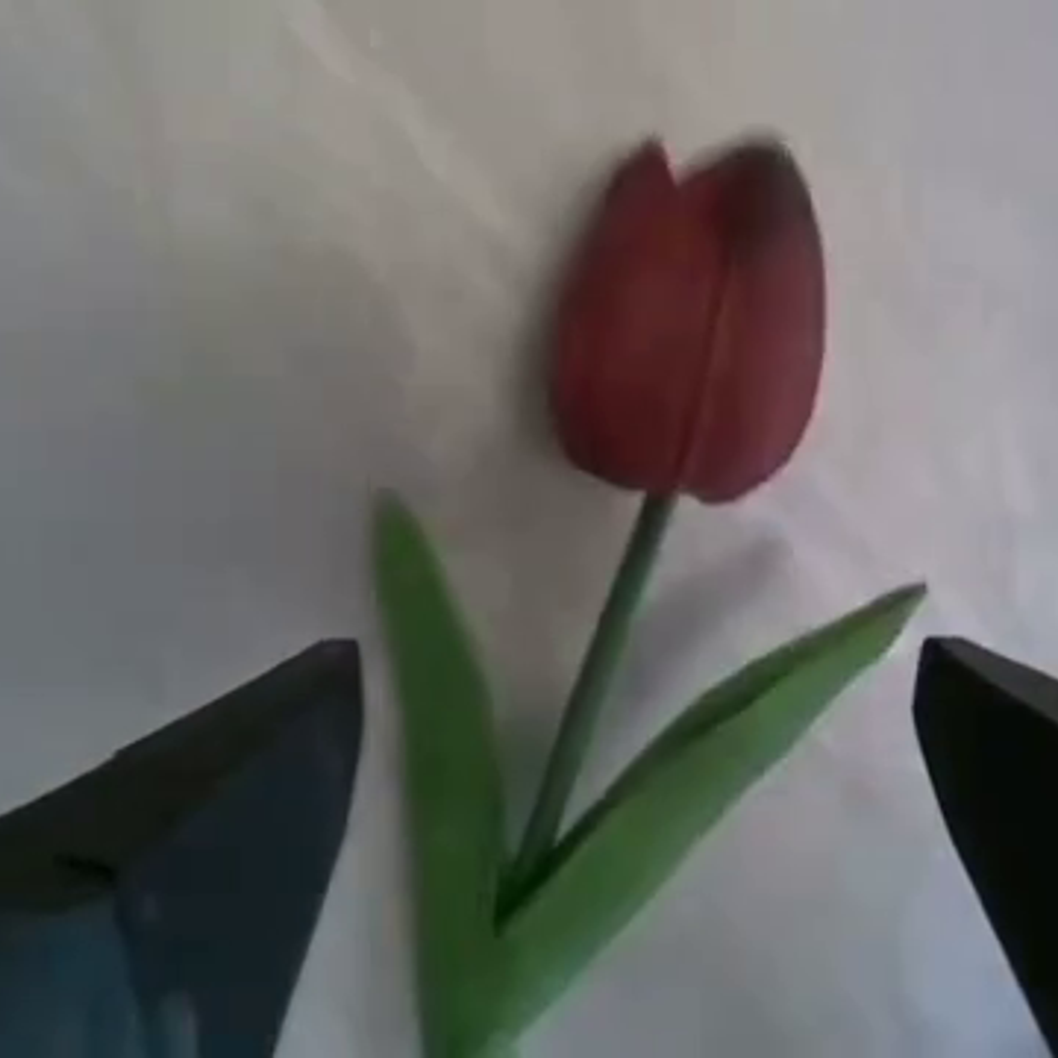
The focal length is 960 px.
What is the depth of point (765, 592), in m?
0.165
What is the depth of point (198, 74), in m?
0.130
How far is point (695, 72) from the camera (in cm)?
14.8
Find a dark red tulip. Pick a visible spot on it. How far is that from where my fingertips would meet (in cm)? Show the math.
Where the fingertips would meet: pixel (648, 686), depth ≈ 10.9 cm
Dark red tulip: pixel (689, 286), depth ≈ 13.8 cm
Ahead = object depth − fingertip depth = 13.8 − 10.9 = 2.9 cm
Right of the fingertips ≈ 0.9 cm
Down from the fingertips ≈ -5.3 cm
Distance = √(ahead² + right² + down²) = √(2.9² + 0.9² + (-5.3)²) = 6.1 cm
